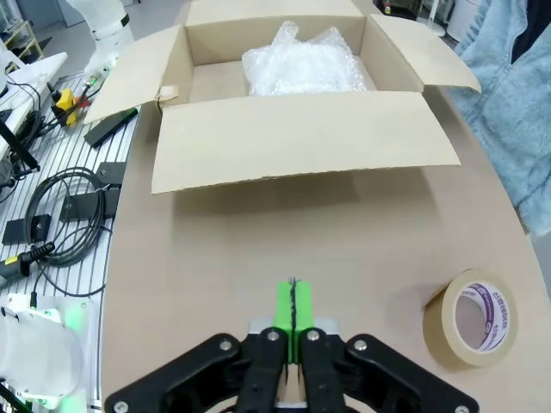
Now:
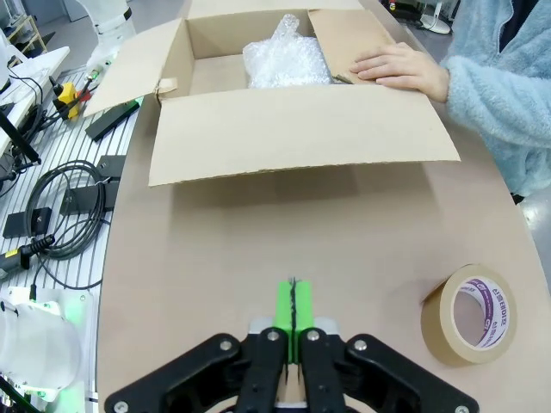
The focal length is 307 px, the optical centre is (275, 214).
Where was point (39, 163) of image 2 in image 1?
[38, 169]
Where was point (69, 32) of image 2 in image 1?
[65, 37]
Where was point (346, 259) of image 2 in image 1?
[348, 265]
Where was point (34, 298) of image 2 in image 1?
[34, 306]
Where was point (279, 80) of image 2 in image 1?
[279, 87]
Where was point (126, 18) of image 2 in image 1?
[124, 24]
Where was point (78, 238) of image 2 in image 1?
[78, 245]
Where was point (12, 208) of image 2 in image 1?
[11, 215]
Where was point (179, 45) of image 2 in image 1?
[178, 52]
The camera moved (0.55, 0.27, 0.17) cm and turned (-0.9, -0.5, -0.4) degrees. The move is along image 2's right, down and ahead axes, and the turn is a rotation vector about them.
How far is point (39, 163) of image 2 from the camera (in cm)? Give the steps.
Same point in image 1: (38, 169)
Lens distortion: too large to triangulate
Depth ≈ 53.7 cm
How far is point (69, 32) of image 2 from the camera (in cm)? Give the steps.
Same point in image 1: (65, 37)
Lens distortion: too large to triangulate
Depth ≈ 270.4 cm
